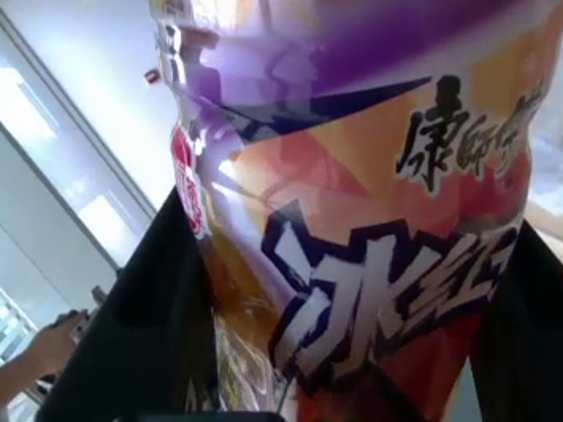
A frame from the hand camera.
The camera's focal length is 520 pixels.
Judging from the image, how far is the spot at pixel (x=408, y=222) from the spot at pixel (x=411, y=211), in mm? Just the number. 2
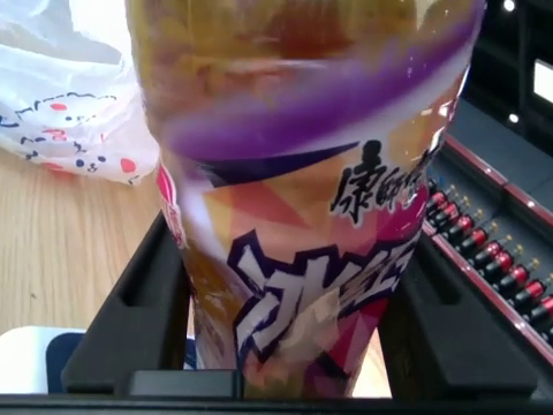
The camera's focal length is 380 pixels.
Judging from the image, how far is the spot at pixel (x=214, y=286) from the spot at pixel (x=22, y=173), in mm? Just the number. 262
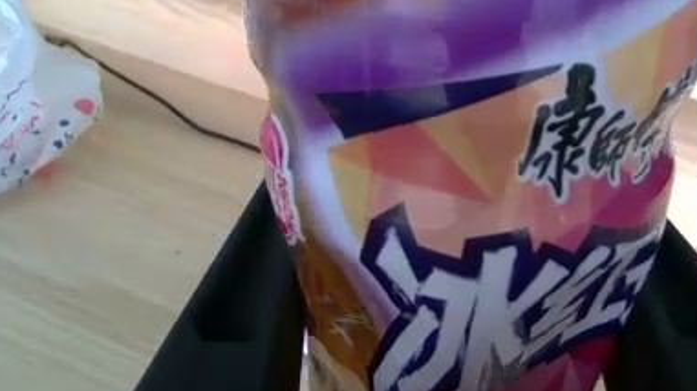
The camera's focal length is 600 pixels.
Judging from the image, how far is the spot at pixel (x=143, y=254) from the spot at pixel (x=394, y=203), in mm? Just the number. 349
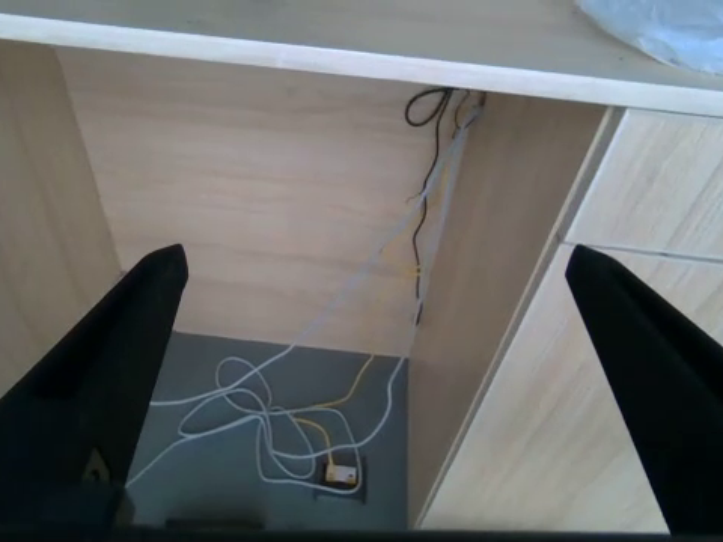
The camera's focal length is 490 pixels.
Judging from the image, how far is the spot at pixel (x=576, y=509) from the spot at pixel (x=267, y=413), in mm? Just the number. 678
